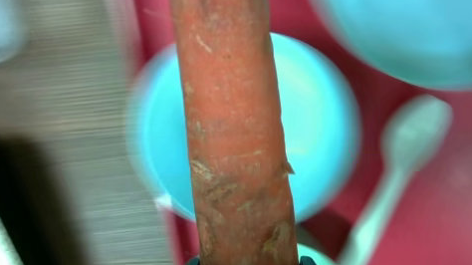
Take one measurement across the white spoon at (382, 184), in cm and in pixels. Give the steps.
Real span ≈ 14.4 cm
Edge pixels: (339, 257), (435, 98)
Apparent span = √((435 - 339)² + (257 - 98)²) = 186 px
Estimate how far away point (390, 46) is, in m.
0.194
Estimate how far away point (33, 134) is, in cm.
22.8
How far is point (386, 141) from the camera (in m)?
0.226
